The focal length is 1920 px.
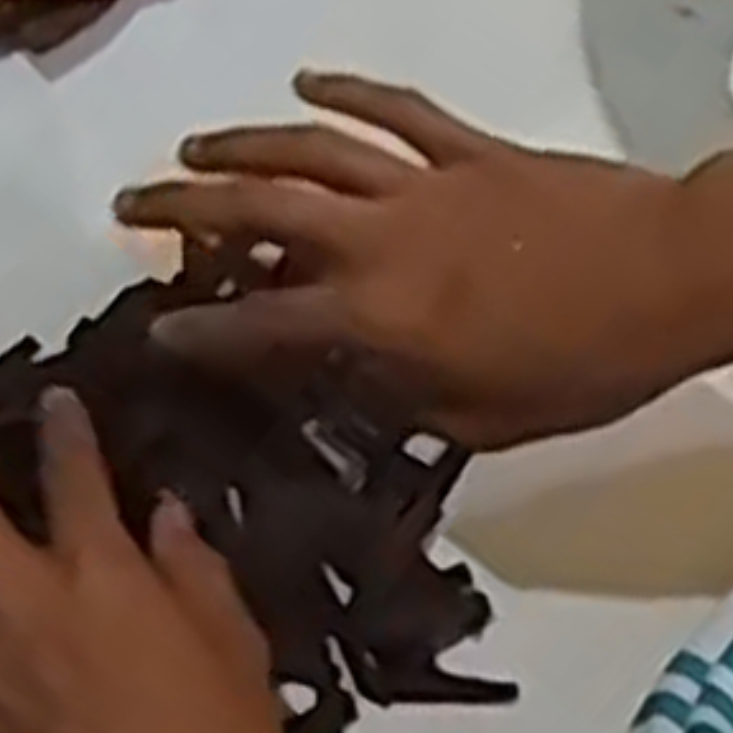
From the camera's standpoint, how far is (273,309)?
0.535 meters

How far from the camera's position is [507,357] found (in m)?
0.489

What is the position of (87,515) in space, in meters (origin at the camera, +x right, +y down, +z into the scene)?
(-0.075, 0.040, 0.520)

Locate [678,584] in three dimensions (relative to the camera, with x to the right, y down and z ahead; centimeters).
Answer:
(10.0, 7.0, 62.0)

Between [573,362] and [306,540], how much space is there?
0.485 feet

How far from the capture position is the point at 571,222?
0.486 m

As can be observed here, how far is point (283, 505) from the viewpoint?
1.971ft

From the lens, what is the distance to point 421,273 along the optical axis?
1.644 feet

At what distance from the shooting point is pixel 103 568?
1.651ft

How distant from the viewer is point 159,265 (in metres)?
0.618

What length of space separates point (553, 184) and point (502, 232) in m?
0.019

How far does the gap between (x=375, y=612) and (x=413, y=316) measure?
0.131 metres

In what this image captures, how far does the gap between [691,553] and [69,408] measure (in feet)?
0.678

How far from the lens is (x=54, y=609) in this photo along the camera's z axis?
497 millimetres

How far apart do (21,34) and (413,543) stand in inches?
8.31

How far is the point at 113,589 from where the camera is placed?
1.642 ft

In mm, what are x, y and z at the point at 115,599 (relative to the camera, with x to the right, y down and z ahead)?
(-65, 60, 500)

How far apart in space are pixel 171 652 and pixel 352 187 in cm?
13.5
